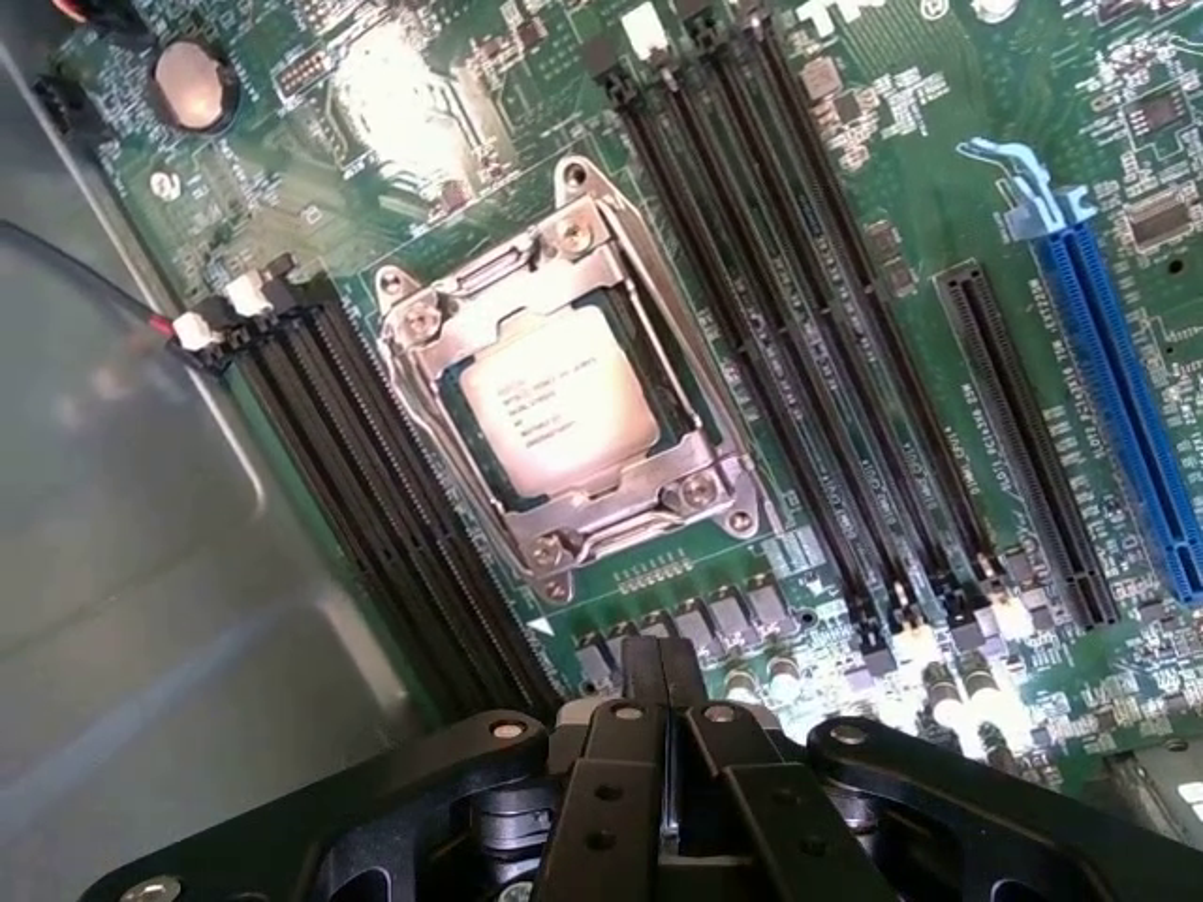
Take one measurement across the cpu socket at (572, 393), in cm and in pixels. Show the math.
Actual size ≈ 7.8 cm
Endpoints: (444, 462), (696, 327)
Apparent size = sqrt((696 - 444)^2 + (462 - 327)^2) = 286 px
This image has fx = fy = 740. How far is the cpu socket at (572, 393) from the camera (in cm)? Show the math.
Depth = focal length * actual size / apparent size = 740 * 7.8 / 286 = 20.2 cm
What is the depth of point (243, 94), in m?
0.191
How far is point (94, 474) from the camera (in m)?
0.173
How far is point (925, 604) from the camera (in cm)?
18.1
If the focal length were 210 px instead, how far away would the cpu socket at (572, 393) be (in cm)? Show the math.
Depth = focal length * actual size / apparent size = 210 * 7.8 / 286 = 5.7 cm
